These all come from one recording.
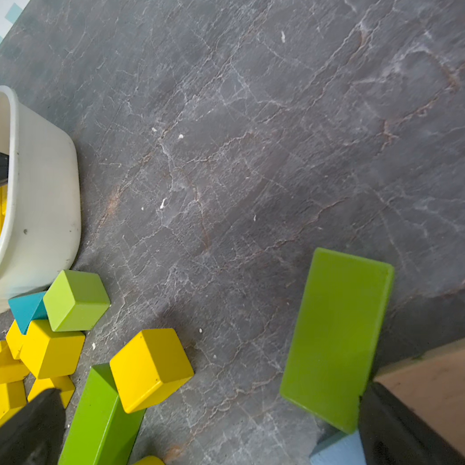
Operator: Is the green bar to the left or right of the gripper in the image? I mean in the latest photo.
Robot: left
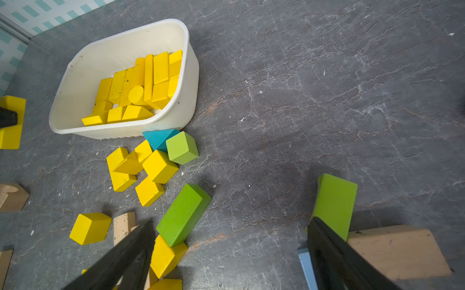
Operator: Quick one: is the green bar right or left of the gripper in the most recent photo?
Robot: right
